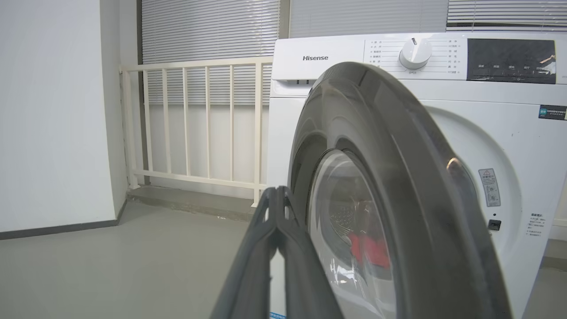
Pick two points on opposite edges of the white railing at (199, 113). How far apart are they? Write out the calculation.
True size: about 68.0 cm
Endpoints: (196, 60), (203, 182)
Size in pixels = sqrt((203 - 196)^2 + (182 - 60)^2) = 122 px
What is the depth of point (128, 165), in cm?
136.1
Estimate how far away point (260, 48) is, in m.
1.088
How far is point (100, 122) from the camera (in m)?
1.016
